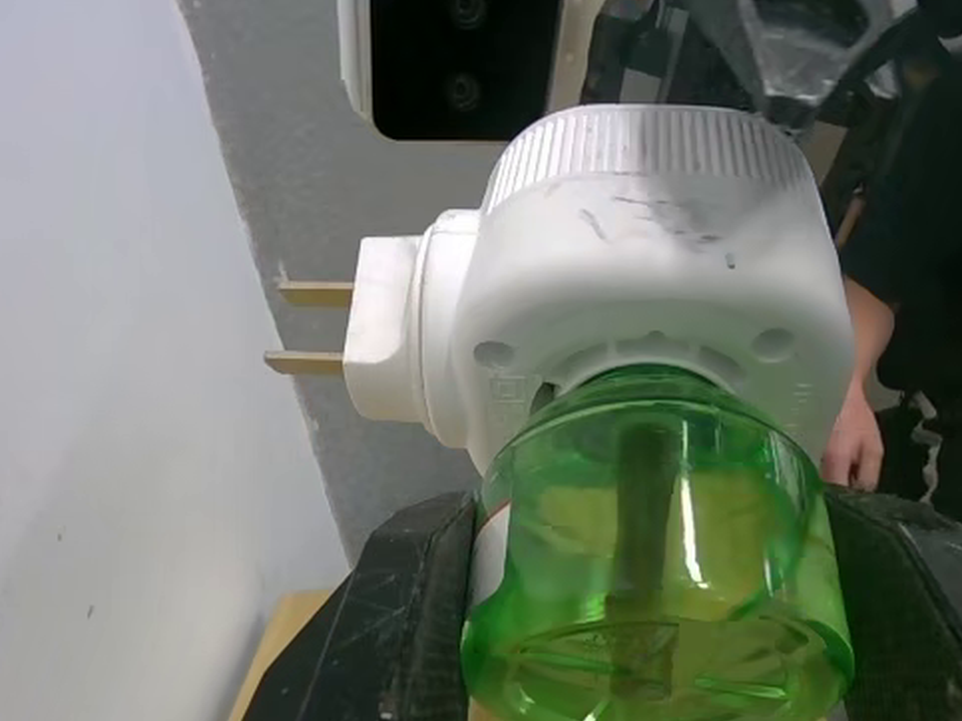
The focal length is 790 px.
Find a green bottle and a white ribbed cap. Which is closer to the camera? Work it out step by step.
Green bottle: pixel (656, 610), depth ~ 6.9 cm
White ribbed cap: pixel (608, 138), depth ~ 10.0 cm
Depths: 6.9 < 10.0
Answer: green bottle
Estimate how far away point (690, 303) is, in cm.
9.2
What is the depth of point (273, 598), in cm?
50.1
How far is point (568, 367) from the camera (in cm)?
10.0
